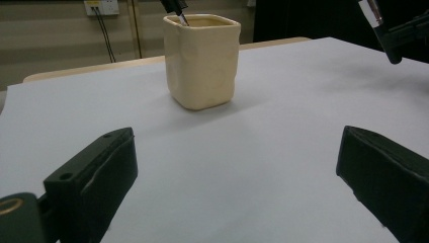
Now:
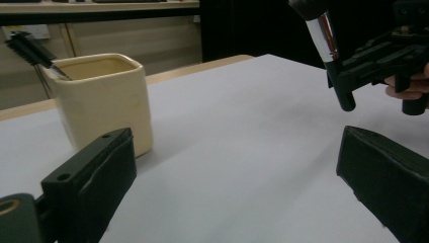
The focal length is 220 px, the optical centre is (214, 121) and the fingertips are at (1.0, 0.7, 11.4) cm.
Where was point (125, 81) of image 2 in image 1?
[228, 33]
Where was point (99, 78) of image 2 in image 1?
[212, 27]
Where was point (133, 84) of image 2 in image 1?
[232, 37]
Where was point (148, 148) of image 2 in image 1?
[228, 99]
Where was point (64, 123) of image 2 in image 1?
[170, 66]
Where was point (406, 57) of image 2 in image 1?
out of view
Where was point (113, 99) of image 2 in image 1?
[217, 48]
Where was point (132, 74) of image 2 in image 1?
[233, 28]
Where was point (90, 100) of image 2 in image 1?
[202, 45]
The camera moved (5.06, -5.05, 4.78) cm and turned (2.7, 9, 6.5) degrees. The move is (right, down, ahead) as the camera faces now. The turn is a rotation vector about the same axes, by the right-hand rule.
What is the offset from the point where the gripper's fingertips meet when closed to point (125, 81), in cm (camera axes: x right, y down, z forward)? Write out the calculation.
Same point in image 1: (228, 33)
Lens distortion: small
Corrected for the turn = (228, 33) rotated by (-2.7, -9, -6.5) degrees = (184, 45)
Parallax in x = 184 - 125 = 59 px
Pixels from centre = 184 - 214 = -30 px
Depth = (focal length * move right - pixels from centre * move ahead) / parallax = (220 * 5.06 - (-30) * 4.78) / 59 = (1113.2 - (-143.4)) / 59 = 1256.6 / 59 = 21.3 cm
Right of the camera = (x - centre x) * depth / focal length = (125 - 214) * 21.3 / 220 = -8.6 cm
Down from the camera = (y - centre y) * depth / focal length = (81 - 121) * 21.3 / 220 = -3.9 cm
Offset = (right, down, depth) - fingertips = (-8.6, -3.9, 21.3) - (1.0, 0.7, 11.4) = (-9.6, -4.6, 9.9) cm
Would the fingertips close on that exact spot? no
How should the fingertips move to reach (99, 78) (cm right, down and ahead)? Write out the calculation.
Same point in image 1: (212, 27)
Lens distortion: small
Corrected for the turn = (212, 27) rotated by (-2.7, -9, -6.5) degrees = (167, 40)
Parallax in x = 167 - 99 = 68 px
Pixels from centre = 167 - 214 = -47 px
Depth = (focal length * move right - pixels from centre * move ahead) / parallax = (220 * 5.06 - (-47) * 4.78) / 68 = (1113.2 - (-224.66)) / 68 = 1337.86 / 68 = 19.7 cm
Right of the camera = (x - centre x) * depth / focal length = (99 - 214) * 19.7 / 220 = -10.3 cm
Down from the camera = (y - centre y) * depth / focal length = (78 - 121) * 19.7 / 220 = -3.9 cm
Offset = (right, down, depth) - fingertips = (-10.3, -3.9, 19.7) - (1.0, 0.7, 11.4) = (-11.3, -4.6, 8.3) cm
Would the fingertips close on that exact spot? no
